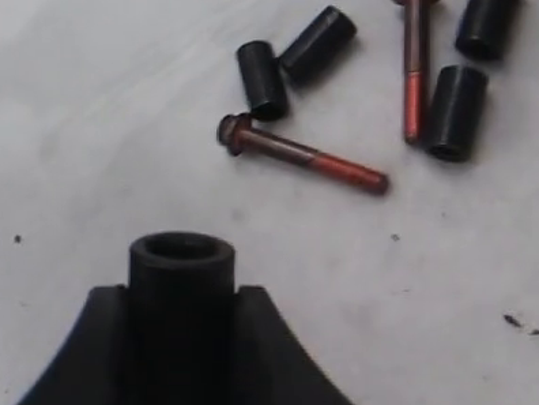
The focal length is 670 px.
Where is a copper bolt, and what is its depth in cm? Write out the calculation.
Position in the image: (237, 132)
Edges: (219, 125), (377, 194)
Size in pixels = sqrt((377 - 219)^2 + (194 - 125)^2) = 172 px
True size ≈ 7.2 cm
Distance from the camera = focal length * true size / size in pixels = 670 * 7.2 / 172 = 28.0 cm
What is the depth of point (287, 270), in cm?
26.9
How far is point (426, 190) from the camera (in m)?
0.258
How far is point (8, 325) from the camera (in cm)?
31.6
